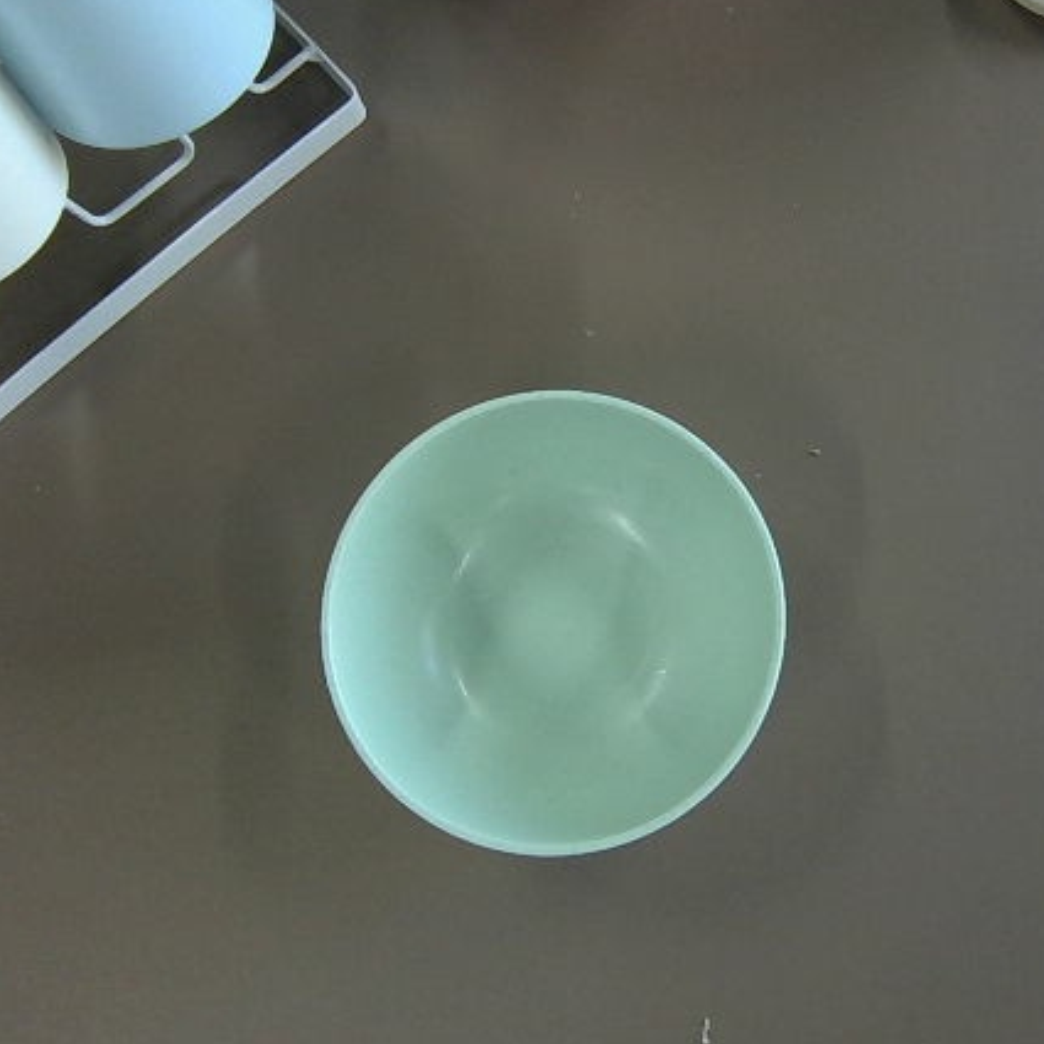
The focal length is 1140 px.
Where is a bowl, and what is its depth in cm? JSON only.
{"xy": [418, 603], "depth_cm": 36.8}
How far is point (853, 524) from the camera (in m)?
0.40
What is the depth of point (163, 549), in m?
0.39
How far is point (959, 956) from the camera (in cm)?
37.1
